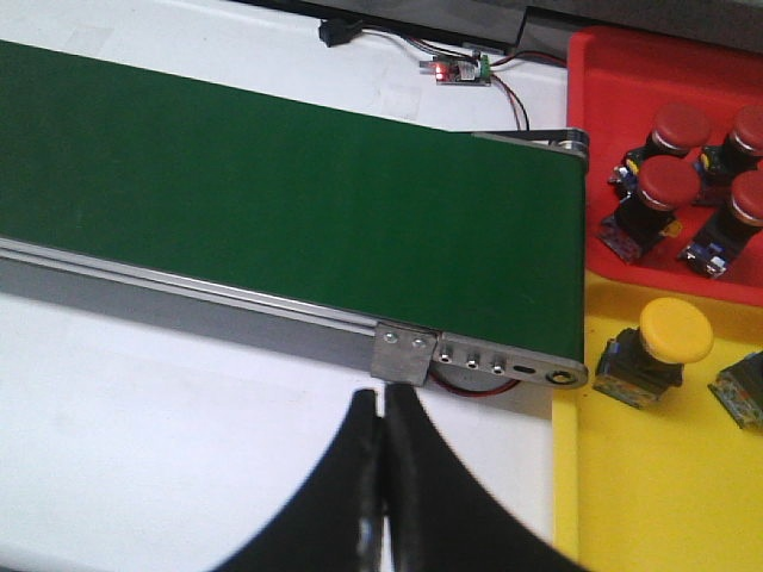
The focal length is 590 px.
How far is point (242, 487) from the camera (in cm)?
32.6
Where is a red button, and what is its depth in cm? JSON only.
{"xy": [682, 125], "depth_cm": 39.2}
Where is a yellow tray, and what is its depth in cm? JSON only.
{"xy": [658, 485], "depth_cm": 34.1}
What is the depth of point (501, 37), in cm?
54.6
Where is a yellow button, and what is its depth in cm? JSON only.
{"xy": [676, 333], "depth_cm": 30.9}
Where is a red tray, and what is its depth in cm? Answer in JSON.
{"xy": [626, 72], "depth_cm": 52.2}
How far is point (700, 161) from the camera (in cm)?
43.5
